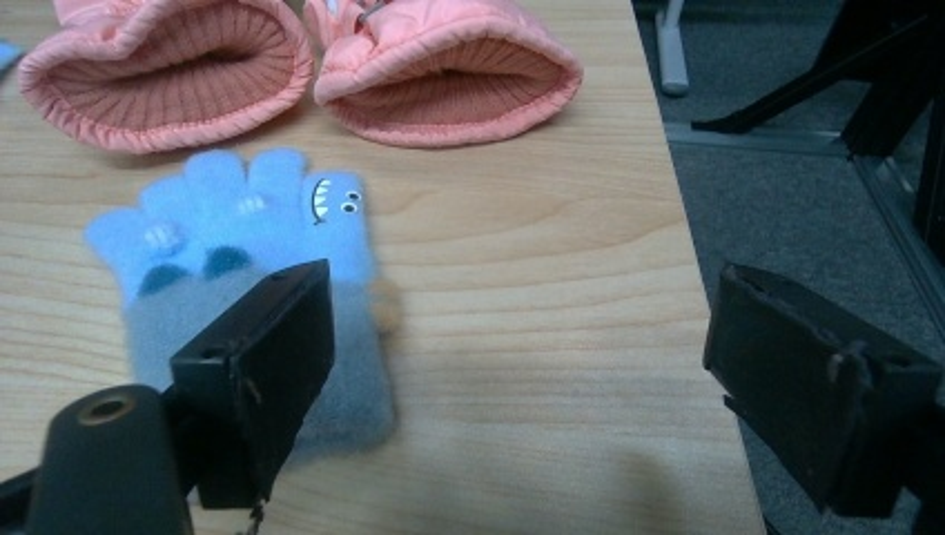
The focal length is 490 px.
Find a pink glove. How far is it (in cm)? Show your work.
Location: (446, 76)
Edges: (319, 73), (582, 73)
Size in the image = 582 - 319 = 263 px
Real size ~ 10.0 cm
Distance = focal length * real size / size in the image = 490 * 10.0 / 263 = 18.6 cm
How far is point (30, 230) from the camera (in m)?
0.173
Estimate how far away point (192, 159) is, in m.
0.182
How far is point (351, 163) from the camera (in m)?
0.191
